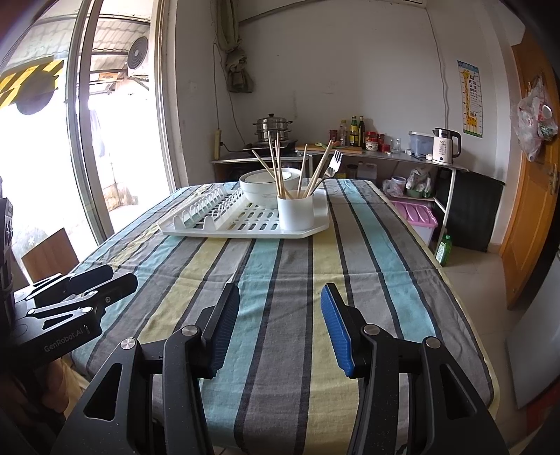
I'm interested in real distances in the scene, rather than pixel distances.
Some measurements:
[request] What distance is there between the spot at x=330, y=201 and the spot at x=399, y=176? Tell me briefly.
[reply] It's about 1362 mm.
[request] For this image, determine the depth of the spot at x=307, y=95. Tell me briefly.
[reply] Roughly 1506 mm.
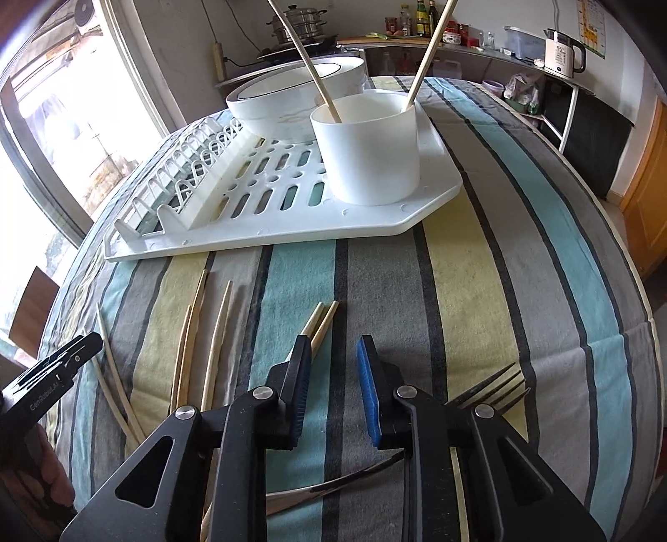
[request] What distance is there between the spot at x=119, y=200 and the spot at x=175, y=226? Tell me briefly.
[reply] It's about 293 mm.
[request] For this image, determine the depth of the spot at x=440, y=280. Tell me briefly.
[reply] Roughly 139 mm.
